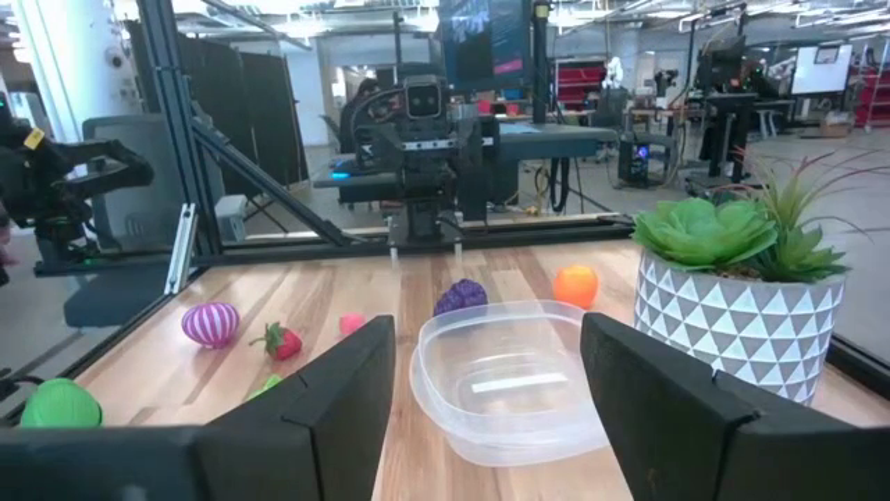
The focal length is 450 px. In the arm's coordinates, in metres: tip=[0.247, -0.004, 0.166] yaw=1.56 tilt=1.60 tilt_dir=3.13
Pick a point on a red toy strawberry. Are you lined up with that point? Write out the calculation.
Red toy strawberry: pixel (282, 340)
Where the gripper would land, going straight down: below the picture
Gap right in the picture ≈ -0.175 m
Gap up in the picture ≈ 0.309 m
Picture right, in the arm's axes = (cos(yaw), sin(yaw)) = (cos(1.56), sin(1.56)) = (0.011, 1.000)
Picture up, in the arm's axes = (-sin(yaw), cos(yaw)) = (-1.000, 0.011)
Move = gap right × picture right + gap up × picture up = -0.175 × (0.011, 1.000) + 0.309 × (-1.000, 0.011) = (-0.311, -0.172) m
Target = tip + move = (0.247, -0.004) + (-0.311, -0.172) = (-0.064, -0.176) m
Length of the move = √((-0.311)² + (-0.172)²) = 0.355 m
Lined up (within 0.02 m)? 0.355 ≥ 0.02, so no
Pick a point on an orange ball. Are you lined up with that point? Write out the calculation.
Orange ball: pixel (576, 284)
Where the gripper would land, going straight down: below the picture
Gap right in the picture ≈ 0.144 m
Gap up in the picture ≈ 0.394 m
Picture right, in the arm's axes = (cos(yaw), sin(yaw)) = (cos(1.56), sin(1.56)) = (0.011, 1.000)
Picture up, in the arm's axes = (-sin(yaw), cos(yaw)) = (-1.000, 0.011)
Move = gap right × picture right + gap up × picture up = 0.144 × (0.011, 1.000) + 0.394 × (-1.000, 0.011) = (-0.392, 0.148) m
Target = tip + move = (0.247, -0.004) + (-0.392, 0.148) = (-0.145, 0.144) m
Length of the move = √((-0.392)² + 0.148²) = 0.419 m
Lined up (within 0.02 m)? 0.419 ≥ 0.02, so no
